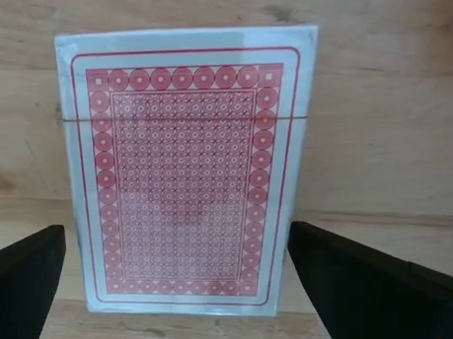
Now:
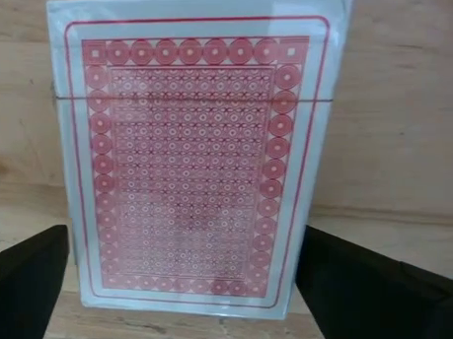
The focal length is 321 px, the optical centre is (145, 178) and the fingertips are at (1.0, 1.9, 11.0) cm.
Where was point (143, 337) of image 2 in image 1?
out of view
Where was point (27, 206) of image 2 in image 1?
[31, 220]
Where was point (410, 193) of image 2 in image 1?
[381, 198]
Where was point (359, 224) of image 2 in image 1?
[339, 226]
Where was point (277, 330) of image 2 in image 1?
[270, 329]
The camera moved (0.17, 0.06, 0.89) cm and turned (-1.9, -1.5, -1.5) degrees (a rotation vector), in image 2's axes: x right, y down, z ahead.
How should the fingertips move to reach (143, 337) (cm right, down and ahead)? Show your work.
Match in image 1: out of view, so can't triangulate
Depth by eye ≈ 13.2 cm
Right of the camera = (x - centre x) · depth / focal length = (143 - 145) · 13.2 / 321 = -0.1 cm
Down from the camera = (y - centre y) · depth / focal length = (337 - 178) · 13.2 / 321 = 6.5 cm
From the fingertips = (right, down, depth) - fingertips = (-0.1, 6.5, 13.2) - (1.0, 1.9, 11.0) = (-1.1, 4.6, 2.2) cm
Would closing now pinch that exact spot? no
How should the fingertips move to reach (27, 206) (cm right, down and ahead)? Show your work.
Match in image 1: (31, 220)
Lens distortion: small
With the camera's turn undone = (31, 220) rotated by (1.9, 1.5, 1.5) degrees = (40, 206)
Shift in x = 40 - 27 = 13 px
Pixels from centre = 40 - 145 = -105 px
Depth = (focal length · move right - pixels from centre · move ahead) / shift = (321 · 0.17 - (-105) · 0.89) / 13 = (54.57 - (-93.45)) / 13 = 148.02 / 13 = 11.4 cm
Right of the camera = (x - centre x) · depth / focal length = (27 - 145) · 11.4 / 321 = -4.2 cm
Down from the camera = (y - centre y) · depth / focal length = (206 - 178) · 11.4 / 321 = 1.0 cm
From the fingertips = (right, down, depth) - fingertips = (-4.2, 1.0, 11.4) - (1.0, 1.9, 11.0) = (-5.2, -0.9, 0.4) cm
Would closing now pinch that exact spot? no
